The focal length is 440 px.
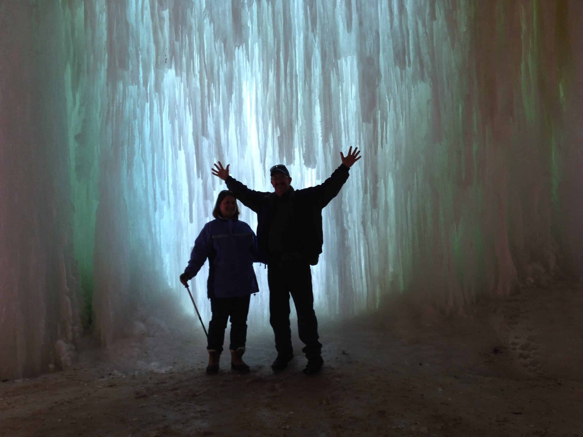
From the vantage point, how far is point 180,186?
183 inches

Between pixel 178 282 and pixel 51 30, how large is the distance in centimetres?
259

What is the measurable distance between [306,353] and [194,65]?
3014 millimetres

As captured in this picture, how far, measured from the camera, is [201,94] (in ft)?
14.3

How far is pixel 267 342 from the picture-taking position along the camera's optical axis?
3912 mm

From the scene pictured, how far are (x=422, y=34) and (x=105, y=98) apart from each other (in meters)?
3.00

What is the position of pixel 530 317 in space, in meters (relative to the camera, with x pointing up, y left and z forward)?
(-0.80, -1.92, 3.53)

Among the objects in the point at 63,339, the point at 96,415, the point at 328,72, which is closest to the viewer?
the point at 96,415

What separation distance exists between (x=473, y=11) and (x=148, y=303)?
412 centimetres

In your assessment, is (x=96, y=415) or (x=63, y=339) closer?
(x=96, y=415)

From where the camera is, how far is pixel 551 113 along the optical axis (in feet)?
13.8

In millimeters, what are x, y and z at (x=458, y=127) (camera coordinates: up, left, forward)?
(854, -1564, 4117)

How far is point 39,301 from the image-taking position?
3.52 metres

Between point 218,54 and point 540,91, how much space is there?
313 centimetres

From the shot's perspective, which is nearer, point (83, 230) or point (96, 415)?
point (96, 415)

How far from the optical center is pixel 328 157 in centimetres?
434

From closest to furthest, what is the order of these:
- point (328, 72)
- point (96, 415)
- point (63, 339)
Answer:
point (96, 415), point (63, 339), point (328, 72)

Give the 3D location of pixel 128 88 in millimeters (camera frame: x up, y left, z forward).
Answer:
(1231, 1542, 4168)

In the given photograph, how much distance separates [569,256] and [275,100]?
3.15 meters

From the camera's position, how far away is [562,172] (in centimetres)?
420

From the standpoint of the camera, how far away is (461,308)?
3891mm

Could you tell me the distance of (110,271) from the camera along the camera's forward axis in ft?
12.9

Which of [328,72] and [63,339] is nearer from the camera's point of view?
[63,339]
